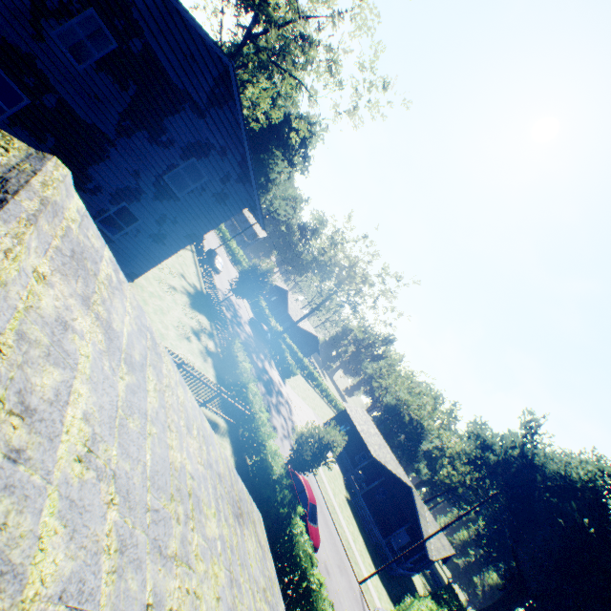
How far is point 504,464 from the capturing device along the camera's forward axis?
50.3 meters

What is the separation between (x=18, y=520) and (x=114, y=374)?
93 cm

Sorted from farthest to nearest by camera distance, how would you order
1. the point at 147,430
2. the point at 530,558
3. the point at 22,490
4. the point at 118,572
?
the point at 530,558 > the point at 147,430 > the point at 118,572 > the point at 22,490

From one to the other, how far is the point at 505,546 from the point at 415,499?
37.1 metres

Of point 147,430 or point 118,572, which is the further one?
point 147,430

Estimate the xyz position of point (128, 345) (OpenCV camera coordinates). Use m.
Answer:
(-1.19, 0.27, 2.05)

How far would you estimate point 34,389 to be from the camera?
1.04 metres

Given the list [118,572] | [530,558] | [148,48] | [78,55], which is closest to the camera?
[118,572]

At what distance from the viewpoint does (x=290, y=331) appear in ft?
211

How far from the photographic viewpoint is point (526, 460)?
48.8 meters

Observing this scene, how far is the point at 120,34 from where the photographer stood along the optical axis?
1020 cm

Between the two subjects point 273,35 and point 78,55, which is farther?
point 273,35

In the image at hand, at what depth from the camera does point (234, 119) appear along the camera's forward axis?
1283cm

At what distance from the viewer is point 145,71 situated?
10945 mm

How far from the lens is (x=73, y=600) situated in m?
0.91

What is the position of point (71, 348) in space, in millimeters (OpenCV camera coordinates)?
(-1032, 191, 1346)

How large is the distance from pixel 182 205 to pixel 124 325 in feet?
44.3

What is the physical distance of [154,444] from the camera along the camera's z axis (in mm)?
1918

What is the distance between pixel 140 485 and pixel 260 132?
51.7 m

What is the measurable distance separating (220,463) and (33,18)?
14.1 metres

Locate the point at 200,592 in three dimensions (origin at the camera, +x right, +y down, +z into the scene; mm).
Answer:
(-641, 1744, 1857)

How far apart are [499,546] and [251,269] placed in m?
61.8

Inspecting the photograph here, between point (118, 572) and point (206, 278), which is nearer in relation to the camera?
point (118, 572)
